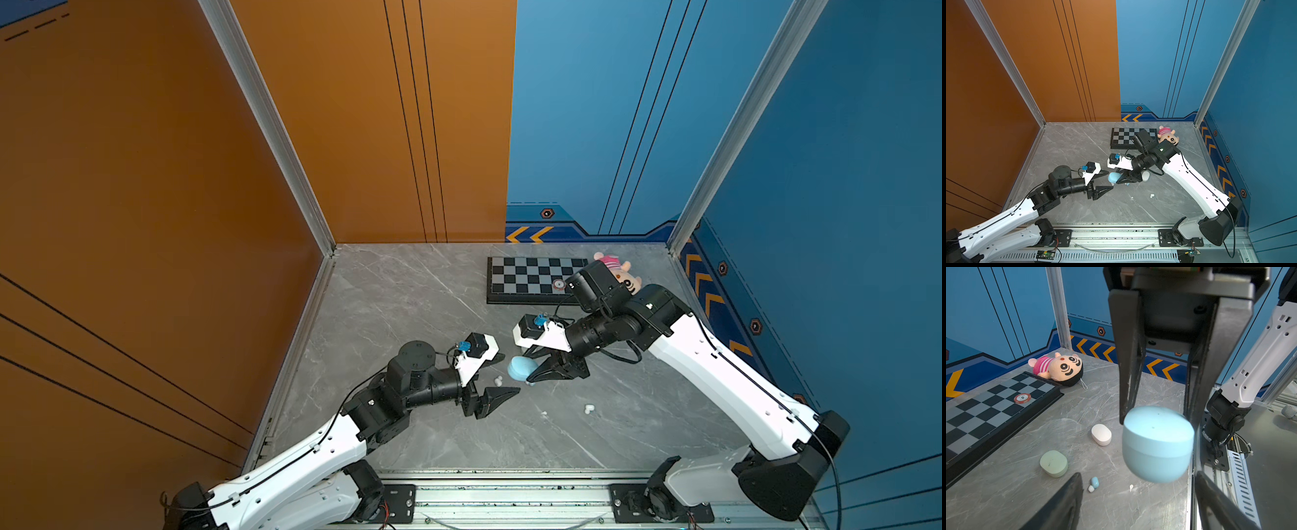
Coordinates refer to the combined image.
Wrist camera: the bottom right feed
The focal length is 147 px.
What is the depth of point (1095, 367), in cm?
67.2
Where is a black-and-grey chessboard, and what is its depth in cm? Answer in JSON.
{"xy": [979, 408], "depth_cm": 38.0}
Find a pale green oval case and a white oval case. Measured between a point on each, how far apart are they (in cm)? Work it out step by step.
Pale green oval case: at (1054, 463), depth ≈ 31.3 cm
White oval case: at (1101, 434), depth ≈ 38.3 cm
Gap across the image ≈ 9.2 cm
Depth gap = 38.3 − 31.3 = 7.0 cm
Total distance = √(gap across the image² + depth gap²) = √(9.2² + 7.0²) = 11.6 cm
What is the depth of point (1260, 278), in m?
0.08
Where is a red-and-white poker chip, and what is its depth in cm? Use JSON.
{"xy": [1022, 398], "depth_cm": 42.2}
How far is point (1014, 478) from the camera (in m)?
0.31
